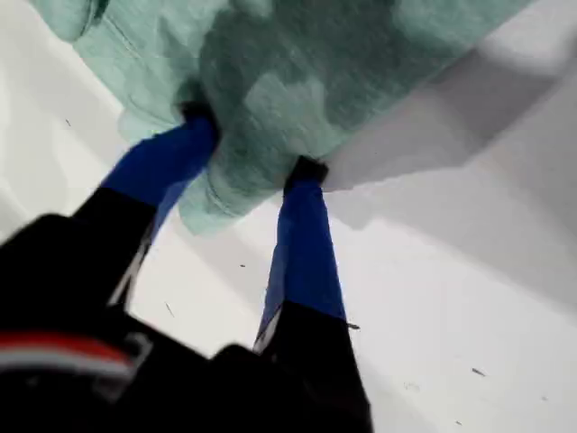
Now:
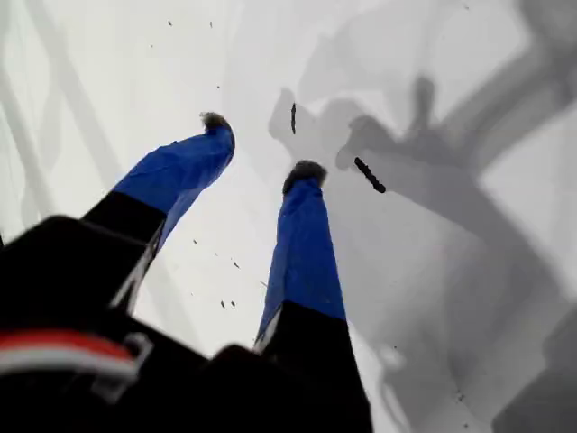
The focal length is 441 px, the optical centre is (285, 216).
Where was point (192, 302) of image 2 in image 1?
[453, 418]
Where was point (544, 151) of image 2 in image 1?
out of view
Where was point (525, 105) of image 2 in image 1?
out of view
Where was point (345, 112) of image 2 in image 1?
out of view
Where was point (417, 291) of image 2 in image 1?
out of view
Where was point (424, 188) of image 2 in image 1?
out of view
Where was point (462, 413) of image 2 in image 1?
out of view
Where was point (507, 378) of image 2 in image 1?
out of view
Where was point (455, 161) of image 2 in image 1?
out of view
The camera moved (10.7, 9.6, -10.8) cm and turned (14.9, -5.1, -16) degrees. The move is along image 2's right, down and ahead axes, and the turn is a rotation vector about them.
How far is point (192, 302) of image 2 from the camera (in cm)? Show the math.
Same point in image 1: (453, 418)
Lens distortion: small
Corrected for the turn = (453, 418) rotated by (-14.9, 5.1, 16) degrees = (441, 649)
Shift in y = 649 - 302 = 347 px
Pixels from centre = 649 - 216 = 433 px
Depth = (focal length × move down - pixels from centre × move ahead) / shift = (441 × 9.6 - 433 × (-10.8)) / 347 = (4233.6 - (-4676.4)) / 347 = 8910 / 347 = 25.7 cm
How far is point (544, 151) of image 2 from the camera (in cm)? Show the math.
Same point in image 1: out of view, so can't triangulate
Estimated depth ≈ 11.5 cm
